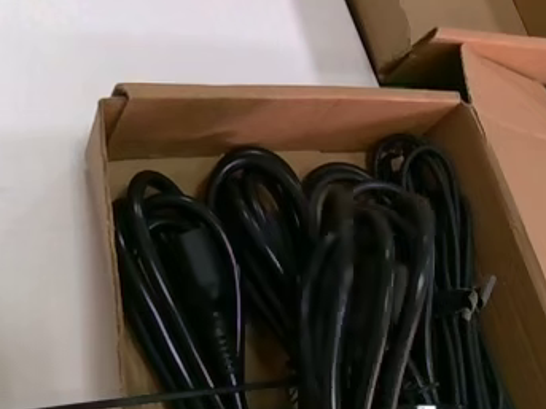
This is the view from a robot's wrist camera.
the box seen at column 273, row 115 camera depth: 27.8 centimeters.
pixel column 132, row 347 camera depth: 24.5 centimeters.
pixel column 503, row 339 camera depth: 29.9 centimeters.
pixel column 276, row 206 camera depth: 28.8 centimeters.
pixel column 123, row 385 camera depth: 21.9 centimeters.
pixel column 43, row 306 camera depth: 23.9 centimeters.
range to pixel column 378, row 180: 29.9 centimeters.
